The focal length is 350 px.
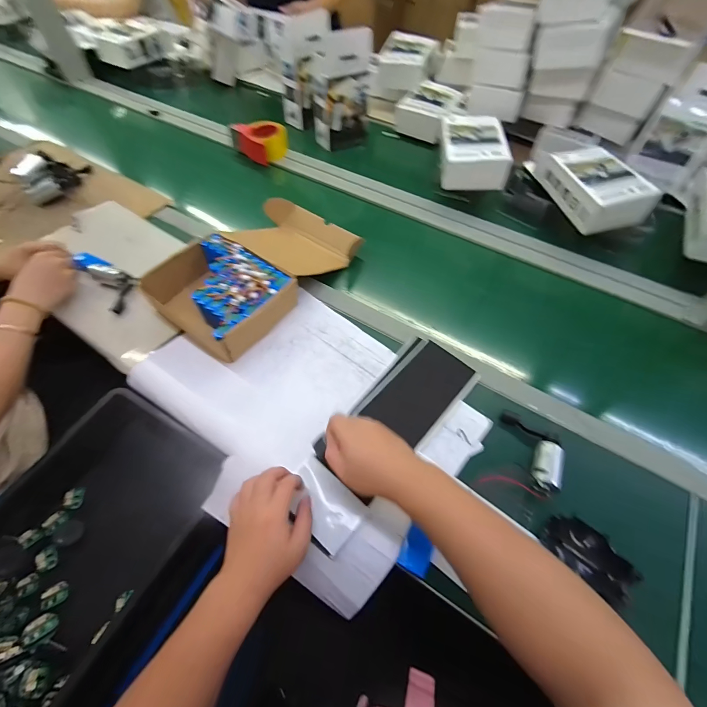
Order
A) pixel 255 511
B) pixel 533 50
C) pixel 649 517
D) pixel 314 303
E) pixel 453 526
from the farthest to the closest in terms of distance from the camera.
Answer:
pixel 533 50 → pixel 314 303 → pixel 649 517 → pixel 255 511 → pixel 453 526

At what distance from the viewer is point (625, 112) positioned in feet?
2.79

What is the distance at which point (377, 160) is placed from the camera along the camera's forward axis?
3.636 feet

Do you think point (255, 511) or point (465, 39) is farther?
point (465, 39)

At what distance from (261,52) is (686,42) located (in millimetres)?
1254

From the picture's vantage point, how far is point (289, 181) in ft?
4.09

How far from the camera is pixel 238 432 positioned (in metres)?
0.51

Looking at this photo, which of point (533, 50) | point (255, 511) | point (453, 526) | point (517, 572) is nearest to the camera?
point (517, 572)

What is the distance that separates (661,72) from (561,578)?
109.2cm

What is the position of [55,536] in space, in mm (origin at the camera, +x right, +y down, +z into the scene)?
(-461, 283, 536)

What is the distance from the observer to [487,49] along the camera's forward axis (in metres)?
0.86

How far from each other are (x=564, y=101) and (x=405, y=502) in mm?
1084

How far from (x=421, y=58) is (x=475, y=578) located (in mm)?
1314

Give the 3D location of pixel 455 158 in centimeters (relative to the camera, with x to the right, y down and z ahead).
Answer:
(22.3, -42.6, 75.4)

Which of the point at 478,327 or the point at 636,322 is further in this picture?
the point at 478,327

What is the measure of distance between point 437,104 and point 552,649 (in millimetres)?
1238

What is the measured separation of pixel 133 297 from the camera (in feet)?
2.17

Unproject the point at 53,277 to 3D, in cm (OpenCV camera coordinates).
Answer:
(-51.5, -13.0, 59.3)

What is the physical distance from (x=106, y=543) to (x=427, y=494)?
1.676 ft

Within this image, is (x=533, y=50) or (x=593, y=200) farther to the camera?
(x=533, y=50)

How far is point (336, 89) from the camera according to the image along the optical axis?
0.91 metres

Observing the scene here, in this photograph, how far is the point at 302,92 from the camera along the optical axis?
3.300 feet

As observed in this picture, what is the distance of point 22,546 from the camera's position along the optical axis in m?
0.52
